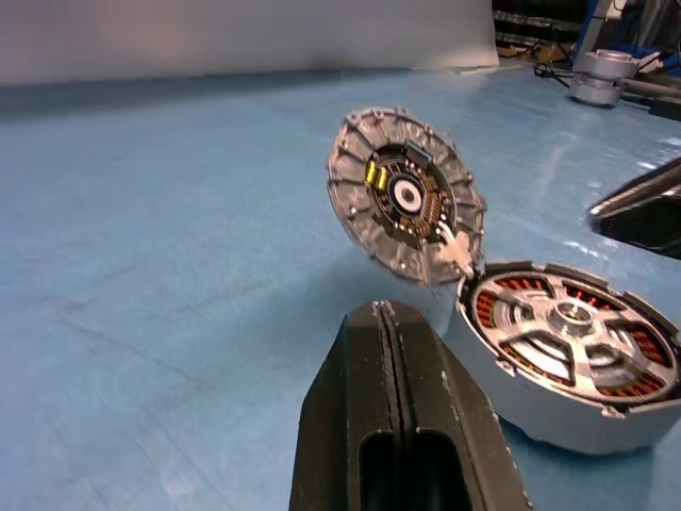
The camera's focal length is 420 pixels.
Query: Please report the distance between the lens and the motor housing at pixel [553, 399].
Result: 14.4 centimetres.
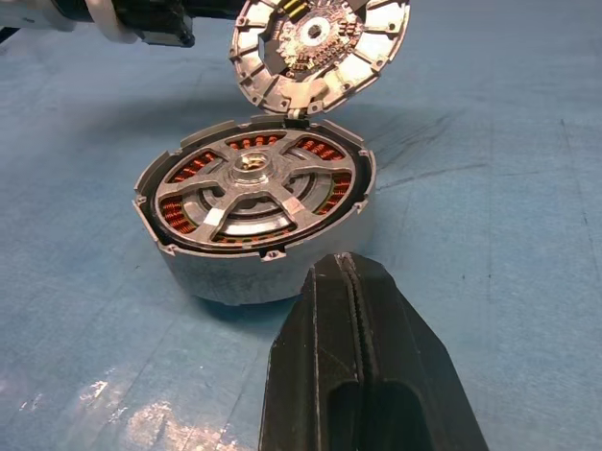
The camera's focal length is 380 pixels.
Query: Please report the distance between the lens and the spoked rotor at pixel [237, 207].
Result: 14.5 centimetres.
